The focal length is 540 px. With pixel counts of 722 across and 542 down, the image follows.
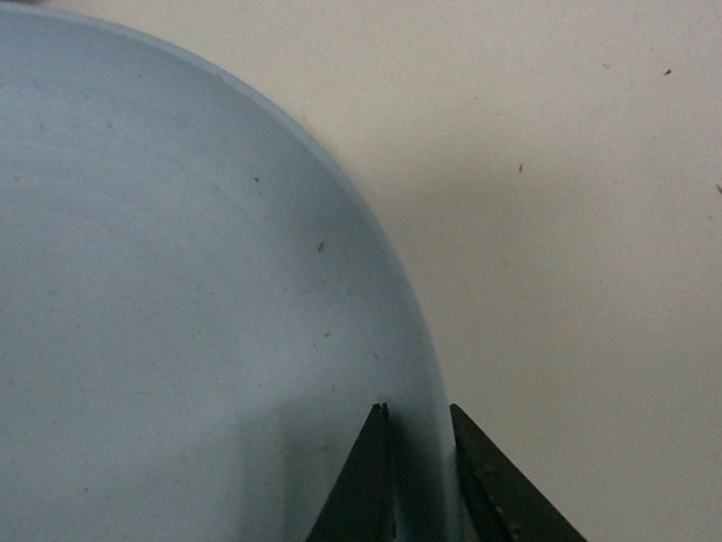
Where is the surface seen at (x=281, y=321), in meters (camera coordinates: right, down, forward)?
(-0.017, 0.011, 0.115)

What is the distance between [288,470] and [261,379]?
0.77 inches

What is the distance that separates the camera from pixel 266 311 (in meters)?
0.12

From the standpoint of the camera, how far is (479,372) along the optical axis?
12.6cm

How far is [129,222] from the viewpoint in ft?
0.41

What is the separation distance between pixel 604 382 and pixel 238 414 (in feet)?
0.28

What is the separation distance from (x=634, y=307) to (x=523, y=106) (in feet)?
0.23

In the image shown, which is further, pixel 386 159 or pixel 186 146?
pixel 386 159

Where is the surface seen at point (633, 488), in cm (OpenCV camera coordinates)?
(6.0, 4.8, 11.7)

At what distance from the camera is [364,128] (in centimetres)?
15.9

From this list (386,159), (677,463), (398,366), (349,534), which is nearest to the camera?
(349,534)

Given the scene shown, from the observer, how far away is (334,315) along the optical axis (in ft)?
0.36

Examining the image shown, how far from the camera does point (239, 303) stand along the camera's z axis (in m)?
0.12

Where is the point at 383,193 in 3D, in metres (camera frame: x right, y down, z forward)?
(0.006, -0.021, 0.148)

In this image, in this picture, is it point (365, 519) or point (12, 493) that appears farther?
point (12, 493)

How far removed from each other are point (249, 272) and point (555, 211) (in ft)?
0.28

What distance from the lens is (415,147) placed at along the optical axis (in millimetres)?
157

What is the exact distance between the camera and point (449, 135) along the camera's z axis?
0.16m

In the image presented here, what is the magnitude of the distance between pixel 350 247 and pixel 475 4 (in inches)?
4.80

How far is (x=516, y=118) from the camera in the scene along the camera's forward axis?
16.5 centimetres

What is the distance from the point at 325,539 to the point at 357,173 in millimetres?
104

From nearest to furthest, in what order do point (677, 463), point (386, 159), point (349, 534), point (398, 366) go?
point (349, 534), point (398, 366), point (677, 463), point (386, 159)

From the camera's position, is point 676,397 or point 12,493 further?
point 676,397
